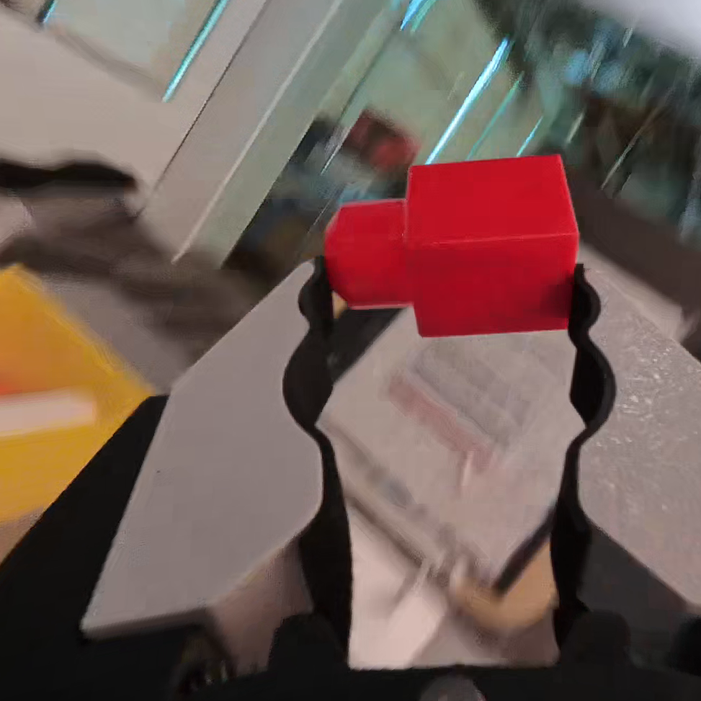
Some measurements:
In this image, the depth of pixel (86, 422) is roughly 51.6 cm.
Of pixel (466, 522) and pixel (265, 145), the shallower in depth is pixel (466, 522).
Pixel (69, 190) is at a depth of 18.7 cm.
The distance between the camera and pixel (60, 155) comes out to 322.2 cm.
